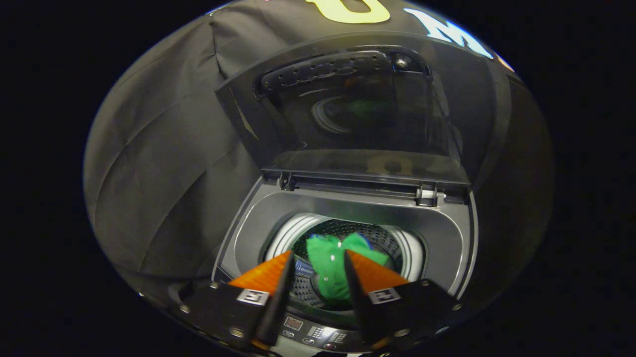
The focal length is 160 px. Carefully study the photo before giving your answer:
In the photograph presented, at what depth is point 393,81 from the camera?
12.2 cm

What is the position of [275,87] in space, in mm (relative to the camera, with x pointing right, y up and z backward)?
(-59, 139, -159)

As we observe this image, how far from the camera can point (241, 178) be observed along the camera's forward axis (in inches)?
25.27

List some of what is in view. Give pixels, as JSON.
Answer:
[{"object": "perforated metal drum", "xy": [385, 237]}, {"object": "button control panel", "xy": [318, 336]}]

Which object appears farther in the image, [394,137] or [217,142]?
[217,142]

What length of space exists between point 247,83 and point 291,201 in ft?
0.816

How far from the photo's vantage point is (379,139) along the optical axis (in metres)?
0.196

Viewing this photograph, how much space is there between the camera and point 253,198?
307mm

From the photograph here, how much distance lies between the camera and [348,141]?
21.6 centimetres

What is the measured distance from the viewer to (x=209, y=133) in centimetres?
48.8

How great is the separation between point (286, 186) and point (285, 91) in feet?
0.634

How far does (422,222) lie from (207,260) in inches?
34.95

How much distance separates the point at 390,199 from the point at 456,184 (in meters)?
0.107

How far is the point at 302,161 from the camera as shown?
278mm

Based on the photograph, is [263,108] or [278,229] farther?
[278,229]

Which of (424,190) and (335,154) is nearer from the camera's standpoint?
(424,190)

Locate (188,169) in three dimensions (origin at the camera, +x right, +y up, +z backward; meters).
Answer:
(-0.515, 0.067, -0.461)

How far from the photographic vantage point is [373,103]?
15.5 cm
